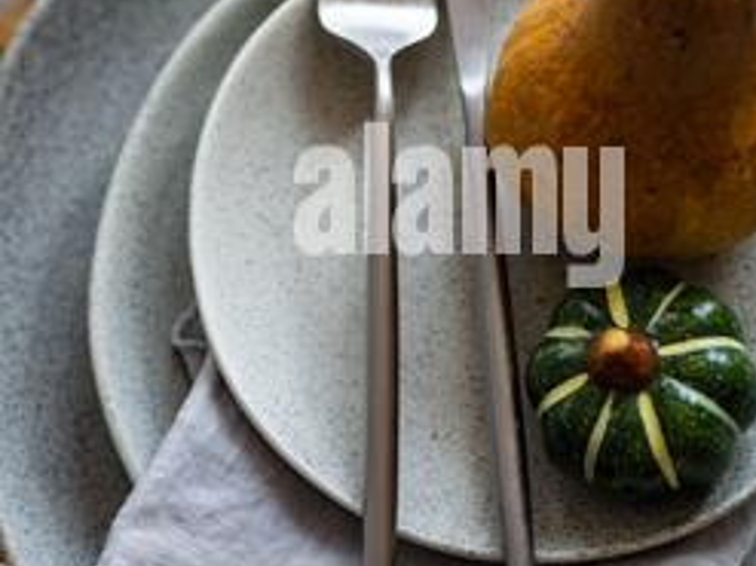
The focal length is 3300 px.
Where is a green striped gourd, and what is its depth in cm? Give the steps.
Location: (644, 387)
Edge pixels: (552, 319), (733, 451)
Size in the image = sqrt((733 - 552)**2 + (451 - 319)**2) = 224 px
True size ~ 4.7 cm
Distance from the camera = focal length * true size / size in the image = 3300 * 4.7 / 224 = 69.2 cm
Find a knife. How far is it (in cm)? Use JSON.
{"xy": [494, 276], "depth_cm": 72.6}
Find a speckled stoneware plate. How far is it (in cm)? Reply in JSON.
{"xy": [166, 295], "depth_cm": 75.4}
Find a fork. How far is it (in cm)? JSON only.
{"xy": [374, 32], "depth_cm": 75.3}
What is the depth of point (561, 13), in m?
0.713
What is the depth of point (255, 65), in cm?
75.3
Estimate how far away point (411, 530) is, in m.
0.711
